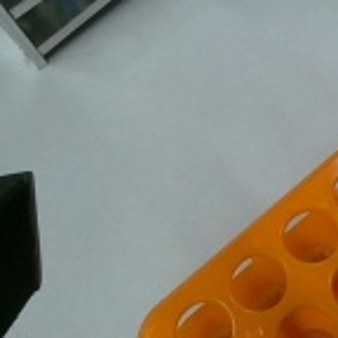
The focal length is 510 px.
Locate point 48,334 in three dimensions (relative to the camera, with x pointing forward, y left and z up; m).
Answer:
(0.229, 0.051, -0.071)

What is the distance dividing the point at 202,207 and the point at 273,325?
0.091 metres

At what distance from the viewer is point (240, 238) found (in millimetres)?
168

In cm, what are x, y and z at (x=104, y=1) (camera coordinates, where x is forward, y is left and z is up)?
(31.7, 3.9, 10.4)

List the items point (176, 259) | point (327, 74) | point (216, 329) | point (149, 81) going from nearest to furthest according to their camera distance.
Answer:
point (216, 329), point (176, 259), point (327, 74), point (149, 81)

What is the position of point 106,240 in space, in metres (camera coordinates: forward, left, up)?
(0.244, 0.028, -0.033)

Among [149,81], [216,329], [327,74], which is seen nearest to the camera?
[216,329]

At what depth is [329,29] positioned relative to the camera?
0.866 feet

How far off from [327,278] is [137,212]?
114 mm

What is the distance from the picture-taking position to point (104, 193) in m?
0.258

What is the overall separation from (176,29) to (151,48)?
19 millimetres

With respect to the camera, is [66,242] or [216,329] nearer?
[216,329]

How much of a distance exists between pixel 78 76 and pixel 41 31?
0.119ft

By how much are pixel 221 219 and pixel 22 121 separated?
0.140 m

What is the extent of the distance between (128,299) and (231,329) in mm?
78

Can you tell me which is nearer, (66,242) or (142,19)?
(66,242)

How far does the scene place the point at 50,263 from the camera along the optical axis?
0.247 metres

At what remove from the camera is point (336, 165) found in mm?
169

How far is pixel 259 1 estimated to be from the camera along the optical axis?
0.958 feet

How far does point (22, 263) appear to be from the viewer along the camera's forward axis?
0.303 feet

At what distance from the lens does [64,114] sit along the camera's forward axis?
0.296 meters

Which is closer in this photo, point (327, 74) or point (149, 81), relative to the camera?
point (327, 74)

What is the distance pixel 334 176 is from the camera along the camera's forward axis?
0.167 metres
